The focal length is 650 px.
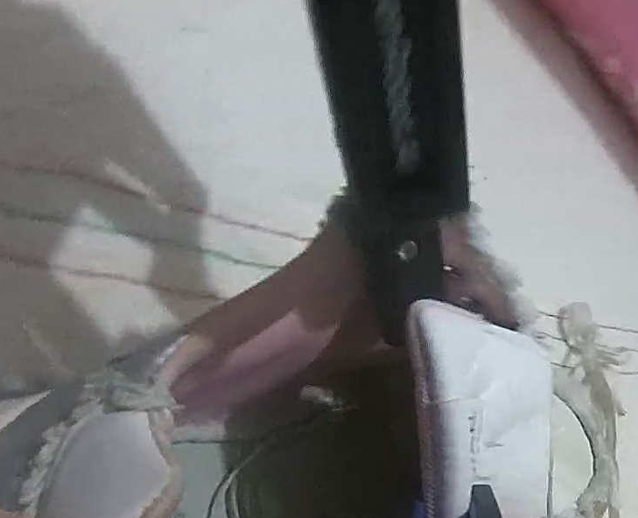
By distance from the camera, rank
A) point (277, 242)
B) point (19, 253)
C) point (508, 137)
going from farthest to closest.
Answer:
1. point (508, 137)
2. point (277, 242)
3. point (19, 253)

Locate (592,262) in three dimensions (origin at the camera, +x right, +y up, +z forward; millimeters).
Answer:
(198, 0, 445)

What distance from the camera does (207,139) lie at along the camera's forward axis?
0.950 feet

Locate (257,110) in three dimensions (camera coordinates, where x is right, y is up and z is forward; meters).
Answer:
(-0.031, 0.072, 0.311)

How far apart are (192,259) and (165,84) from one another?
0.08m

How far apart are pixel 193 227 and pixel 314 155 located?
0.08 metres

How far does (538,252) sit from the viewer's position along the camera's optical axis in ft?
1.34

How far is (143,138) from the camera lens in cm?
27.1

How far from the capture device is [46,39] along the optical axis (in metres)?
0.26

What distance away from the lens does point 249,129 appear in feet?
1.00

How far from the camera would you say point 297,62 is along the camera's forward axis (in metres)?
0.34

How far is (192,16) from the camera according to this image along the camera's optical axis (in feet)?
1.00

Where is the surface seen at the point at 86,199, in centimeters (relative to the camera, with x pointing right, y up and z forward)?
(-9.3, 2.5, 24.8)

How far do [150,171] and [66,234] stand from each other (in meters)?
0.05

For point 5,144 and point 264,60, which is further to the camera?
point 264,60

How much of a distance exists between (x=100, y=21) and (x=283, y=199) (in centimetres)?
12.2

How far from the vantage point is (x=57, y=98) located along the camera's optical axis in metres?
0.25

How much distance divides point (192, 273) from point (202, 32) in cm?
12.4

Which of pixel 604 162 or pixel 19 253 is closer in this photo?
pixel 19 253

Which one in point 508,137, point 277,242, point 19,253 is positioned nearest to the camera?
point 19,253

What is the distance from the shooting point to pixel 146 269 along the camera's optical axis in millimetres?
255

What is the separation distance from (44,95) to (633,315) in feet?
1.40
